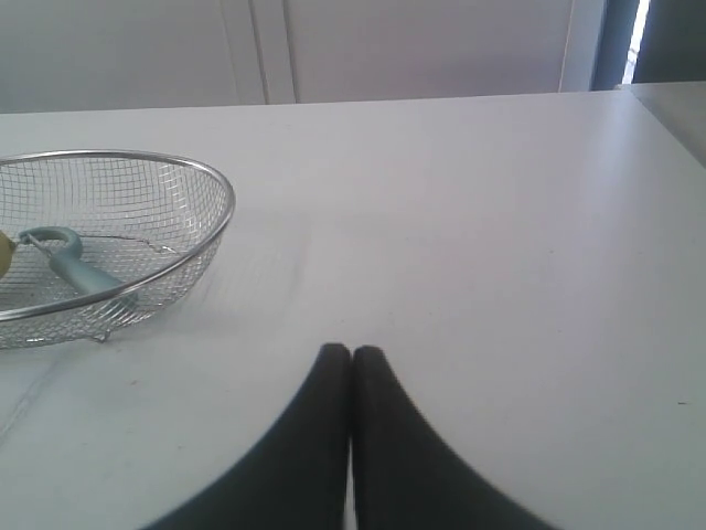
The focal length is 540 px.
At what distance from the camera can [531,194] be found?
48.3 centimetres

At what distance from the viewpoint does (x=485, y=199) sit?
485mm

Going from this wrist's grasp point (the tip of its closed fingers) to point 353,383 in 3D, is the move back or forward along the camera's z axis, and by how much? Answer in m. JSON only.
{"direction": "back", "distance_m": 0.023}

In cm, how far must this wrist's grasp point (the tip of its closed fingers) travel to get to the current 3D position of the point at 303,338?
24.8

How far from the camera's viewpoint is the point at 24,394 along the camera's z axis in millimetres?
347

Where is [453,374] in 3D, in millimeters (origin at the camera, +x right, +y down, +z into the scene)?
(61, 80, 327)

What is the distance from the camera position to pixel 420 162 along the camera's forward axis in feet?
1.82

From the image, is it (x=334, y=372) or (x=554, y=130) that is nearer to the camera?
(x=334, y=372)

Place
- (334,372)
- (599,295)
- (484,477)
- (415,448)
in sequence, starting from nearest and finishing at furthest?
1. (415,448)
2. (334,372)
3. (484,477)
4. (599,295)

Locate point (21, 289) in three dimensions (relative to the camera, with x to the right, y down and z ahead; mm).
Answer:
(-265, 39, 440)

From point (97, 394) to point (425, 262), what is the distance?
0.793 feet

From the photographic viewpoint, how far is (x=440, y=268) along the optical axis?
0.41 m

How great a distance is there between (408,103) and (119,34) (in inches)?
25.00

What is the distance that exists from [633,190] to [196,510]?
0.49 meters

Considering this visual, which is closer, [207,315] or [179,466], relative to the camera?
[179,466]

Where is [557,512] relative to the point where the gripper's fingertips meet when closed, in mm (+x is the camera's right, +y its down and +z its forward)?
(96, 94, 134)

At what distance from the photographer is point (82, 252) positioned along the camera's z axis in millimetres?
440

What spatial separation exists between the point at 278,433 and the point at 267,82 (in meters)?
1.03

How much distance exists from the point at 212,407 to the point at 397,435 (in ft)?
0.89

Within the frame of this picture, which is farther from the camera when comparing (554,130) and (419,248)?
(554,130)

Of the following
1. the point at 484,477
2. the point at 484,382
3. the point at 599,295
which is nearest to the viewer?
the point at 484,477

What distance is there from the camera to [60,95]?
1096 millimetres

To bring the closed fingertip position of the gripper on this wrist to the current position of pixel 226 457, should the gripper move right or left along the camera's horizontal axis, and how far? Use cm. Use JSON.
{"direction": "left", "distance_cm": 6.7}

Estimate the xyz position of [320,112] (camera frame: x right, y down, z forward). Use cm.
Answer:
(-4.1, -16.5, 69.9)

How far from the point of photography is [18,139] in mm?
725

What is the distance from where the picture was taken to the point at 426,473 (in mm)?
71

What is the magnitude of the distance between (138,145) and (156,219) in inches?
8.33
